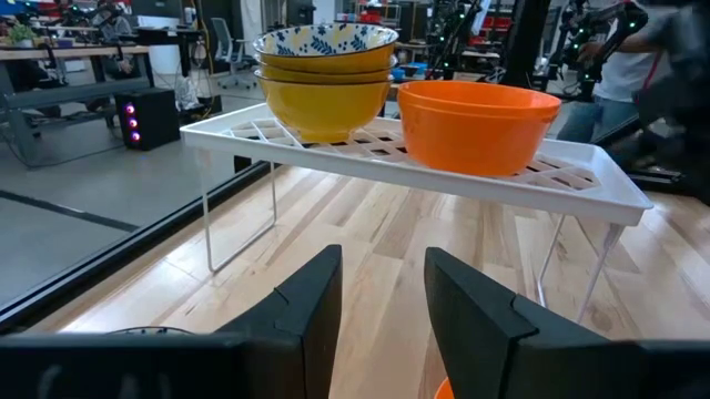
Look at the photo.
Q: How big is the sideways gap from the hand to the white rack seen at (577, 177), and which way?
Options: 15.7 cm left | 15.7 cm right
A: 15.7 cm right
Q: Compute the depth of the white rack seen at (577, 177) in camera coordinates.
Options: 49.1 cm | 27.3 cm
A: 27.3 cm
